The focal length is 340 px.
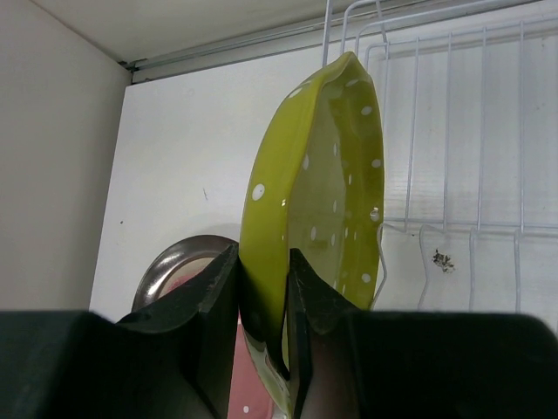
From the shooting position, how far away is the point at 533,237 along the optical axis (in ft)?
0.975

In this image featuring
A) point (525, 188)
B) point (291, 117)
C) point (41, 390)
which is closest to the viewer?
point (41, 390)

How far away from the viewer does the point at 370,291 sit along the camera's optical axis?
0.250 metres

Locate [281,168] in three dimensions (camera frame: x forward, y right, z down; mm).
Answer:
(119, 2, -16)

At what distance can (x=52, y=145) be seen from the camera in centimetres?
50.6

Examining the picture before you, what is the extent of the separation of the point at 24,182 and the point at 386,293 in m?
0.496

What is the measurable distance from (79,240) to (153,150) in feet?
0.621

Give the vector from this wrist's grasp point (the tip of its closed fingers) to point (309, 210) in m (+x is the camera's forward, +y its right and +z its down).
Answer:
(0.035, 0.024, -0.019)

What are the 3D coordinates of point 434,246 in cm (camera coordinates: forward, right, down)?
(33.0, 15.5, 3.1)

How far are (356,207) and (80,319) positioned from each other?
23.0 cm

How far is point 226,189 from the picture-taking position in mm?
450

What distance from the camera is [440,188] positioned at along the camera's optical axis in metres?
0.338

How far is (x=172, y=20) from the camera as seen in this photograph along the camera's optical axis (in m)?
0.490

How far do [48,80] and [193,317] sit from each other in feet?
1.893

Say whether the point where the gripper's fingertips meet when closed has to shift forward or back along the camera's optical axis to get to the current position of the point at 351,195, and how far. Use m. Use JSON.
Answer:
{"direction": "forward", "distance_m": 0.095}

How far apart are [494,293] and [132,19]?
57.6 centimetres

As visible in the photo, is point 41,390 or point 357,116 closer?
point 41,390

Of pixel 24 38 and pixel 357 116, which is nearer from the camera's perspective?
pixel 357 116

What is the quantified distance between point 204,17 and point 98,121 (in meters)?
0.254

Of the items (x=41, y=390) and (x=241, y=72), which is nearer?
(x=41, y=390)

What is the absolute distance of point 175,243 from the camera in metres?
0.426

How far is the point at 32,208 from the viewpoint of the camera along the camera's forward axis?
481 mm

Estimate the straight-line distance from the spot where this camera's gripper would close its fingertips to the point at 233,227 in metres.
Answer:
0.288

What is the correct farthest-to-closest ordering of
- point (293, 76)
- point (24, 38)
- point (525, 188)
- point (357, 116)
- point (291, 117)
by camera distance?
point (24, 38) → point (293, 76) → point (525, 188) → point (357, 116) → point (291, 117)

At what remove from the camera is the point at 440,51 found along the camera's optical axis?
0.363m

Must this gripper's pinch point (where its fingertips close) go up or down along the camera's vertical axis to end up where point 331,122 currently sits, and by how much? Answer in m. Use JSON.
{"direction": "up", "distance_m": 0.070}

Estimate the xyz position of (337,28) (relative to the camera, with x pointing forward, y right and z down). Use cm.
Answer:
(42.3, 7.8, -23.3)
